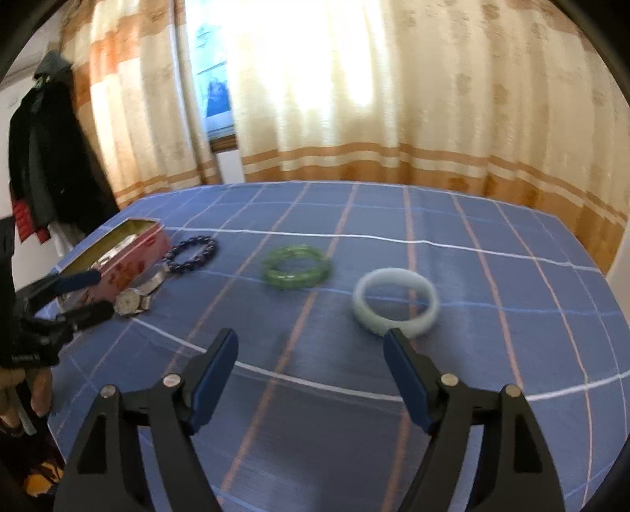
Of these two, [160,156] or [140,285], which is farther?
[160,156]

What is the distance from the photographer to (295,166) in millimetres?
744

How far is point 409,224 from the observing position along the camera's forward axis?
0.29 m

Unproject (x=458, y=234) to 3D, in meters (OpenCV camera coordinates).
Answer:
(0.196, -0.045, 0.267)

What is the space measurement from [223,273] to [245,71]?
75.4 cm

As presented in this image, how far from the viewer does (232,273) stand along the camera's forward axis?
0.26 m

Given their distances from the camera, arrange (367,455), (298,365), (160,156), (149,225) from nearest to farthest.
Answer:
(367,455) → (298,365) → (149,225) → (160,156)

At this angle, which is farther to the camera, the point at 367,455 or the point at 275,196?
the point at 275,196

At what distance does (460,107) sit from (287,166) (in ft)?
1.94

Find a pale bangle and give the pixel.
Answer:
(395, 301)

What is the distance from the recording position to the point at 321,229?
0.31 metres

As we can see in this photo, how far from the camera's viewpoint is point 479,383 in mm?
123

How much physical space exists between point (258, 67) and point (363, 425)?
3.039ft

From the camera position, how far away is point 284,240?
11.84 inches

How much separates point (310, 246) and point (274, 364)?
0.15m

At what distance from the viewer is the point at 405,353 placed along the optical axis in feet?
0.28

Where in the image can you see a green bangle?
(296, 266)

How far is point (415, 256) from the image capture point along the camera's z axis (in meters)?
0.24

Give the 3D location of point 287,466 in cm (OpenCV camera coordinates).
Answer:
(-1.1, 11.3, 10.4)
